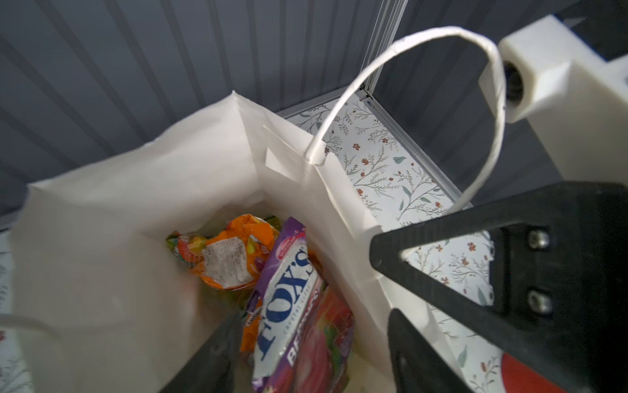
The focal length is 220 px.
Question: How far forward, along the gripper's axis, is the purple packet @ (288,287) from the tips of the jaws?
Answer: Roughly 55 millimeters.

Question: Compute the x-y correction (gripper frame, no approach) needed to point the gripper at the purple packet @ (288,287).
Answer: Left 17 millimeters / down 39 millimeters.

